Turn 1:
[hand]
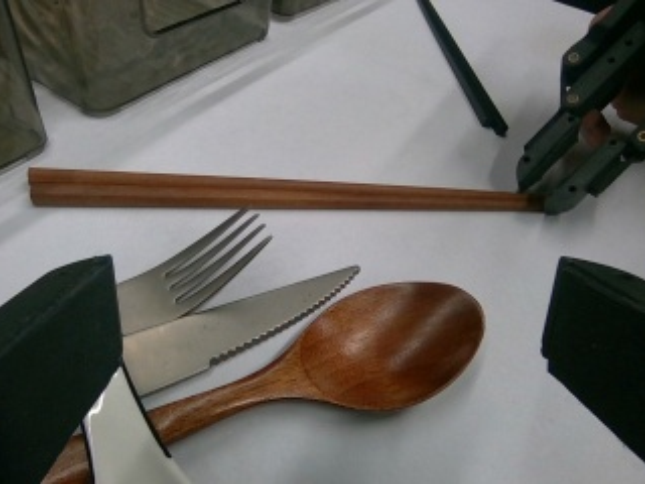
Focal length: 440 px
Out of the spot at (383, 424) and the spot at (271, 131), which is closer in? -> The spot at (383, 424).
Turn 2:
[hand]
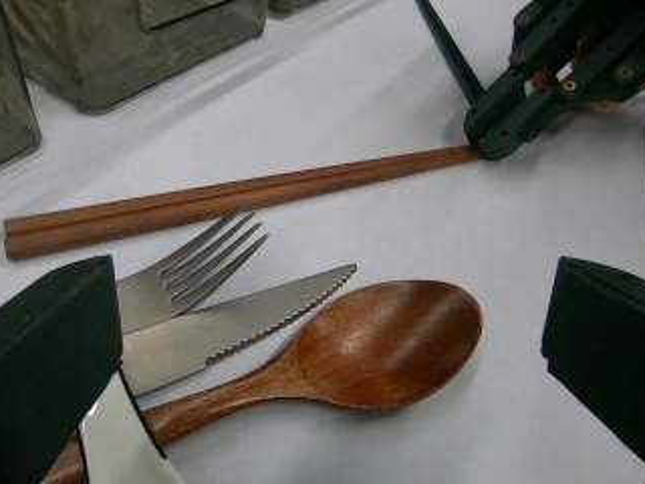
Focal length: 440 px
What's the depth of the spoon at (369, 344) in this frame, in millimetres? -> 142 millimetres.
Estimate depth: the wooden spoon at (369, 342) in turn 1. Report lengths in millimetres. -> 143 millimetres.
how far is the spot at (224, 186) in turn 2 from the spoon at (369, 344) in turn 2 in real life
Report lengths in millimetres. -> 91 millimetres.
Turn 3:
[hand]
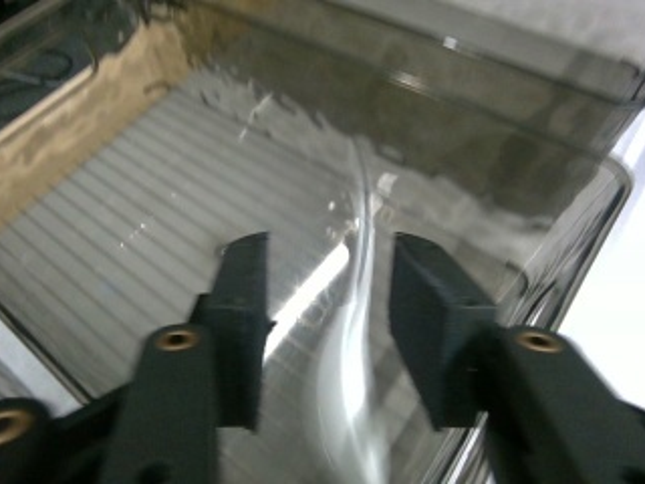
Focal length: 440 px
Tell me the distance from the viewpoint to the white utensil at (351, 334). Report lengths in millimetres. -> 194 millimetres.
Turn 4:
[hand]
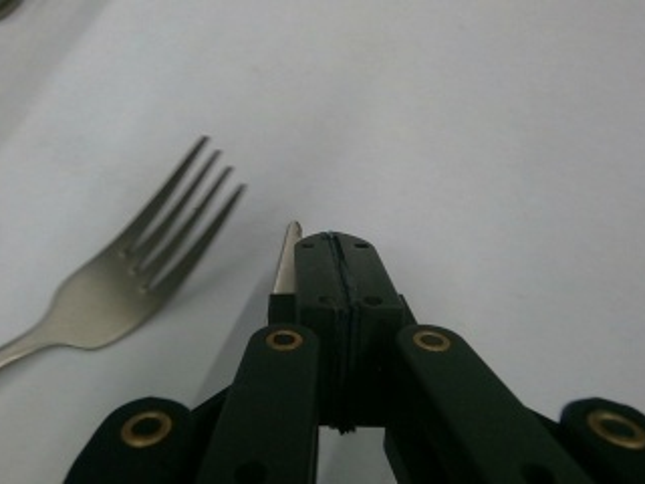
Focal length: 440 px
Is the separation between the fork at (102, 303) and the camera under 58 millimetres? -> No.
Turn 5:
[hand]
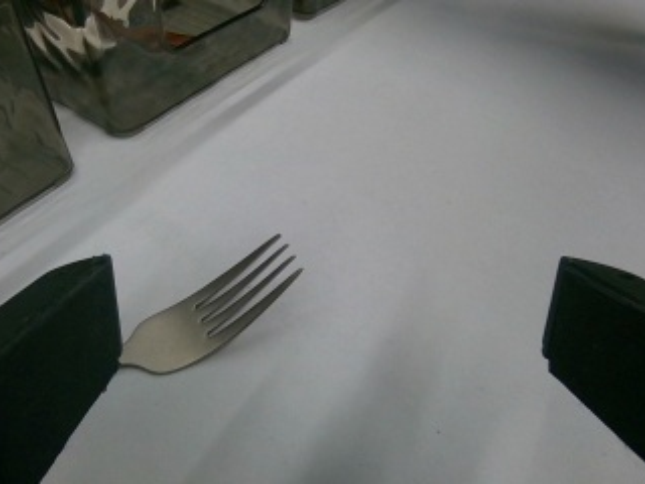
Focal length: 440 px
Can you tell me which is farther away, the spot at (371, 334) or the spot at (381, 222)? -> The spot at (381, 222).
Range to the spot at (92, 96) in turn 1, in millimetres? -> 198 millimetres.
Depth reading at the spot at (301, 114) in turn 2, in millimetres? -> 243 millimetres.
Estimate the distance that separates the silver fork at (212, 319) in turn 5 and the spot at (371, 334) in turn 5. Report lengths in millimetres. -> 57 millimetres.
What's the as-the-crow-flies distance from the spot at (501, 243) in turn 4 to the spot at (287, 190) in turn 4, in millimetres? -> 58 millimetres.
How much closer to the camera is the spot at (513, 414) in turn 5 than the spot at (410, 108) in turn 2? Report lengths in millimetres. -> 125 millimetres.
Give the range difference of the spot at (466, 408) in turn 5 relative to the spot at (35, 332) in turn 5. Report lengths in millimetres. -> 86 millimetres.
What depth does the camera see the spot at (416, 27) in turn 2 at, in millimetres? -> 365 millimetres.
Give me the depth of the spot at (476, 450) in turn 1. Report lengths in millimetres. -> 139 millimetres.
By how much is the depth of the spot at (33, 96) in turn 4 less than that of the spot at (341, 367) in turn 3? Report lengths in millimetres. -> 55 millimetres.
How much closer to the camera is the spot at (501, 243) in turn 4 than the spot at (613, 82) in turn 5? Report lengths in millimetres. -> 201 millimetres.
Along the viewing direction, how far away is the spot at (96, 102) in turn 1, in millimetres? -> 201 millimetres.
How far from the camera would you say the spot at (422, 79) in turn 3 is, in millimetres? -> 195 millimetres.
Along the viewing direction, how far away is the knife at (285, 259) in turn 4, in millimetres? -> 106 millimetres.
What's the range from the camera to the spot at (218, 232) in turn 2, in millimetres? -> 165 millimetres.
